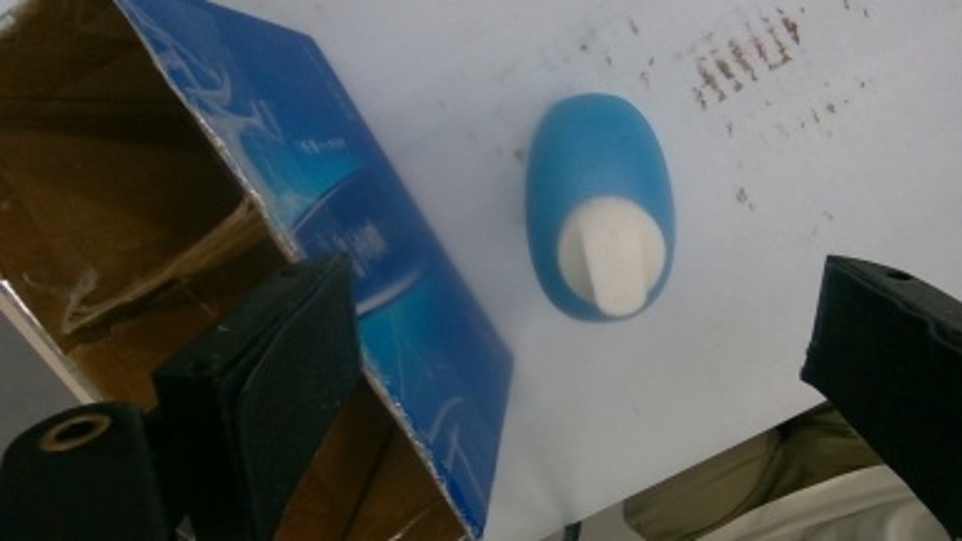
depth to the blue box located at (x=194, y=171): 32.1 centimetres
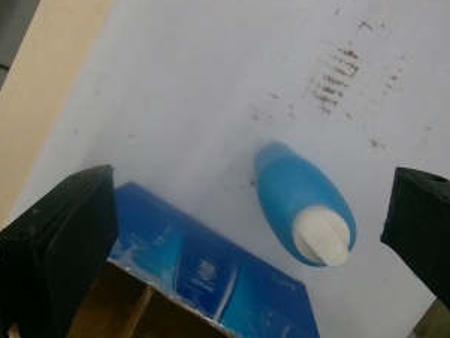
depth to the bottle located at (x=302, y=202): 21.1 centimetres
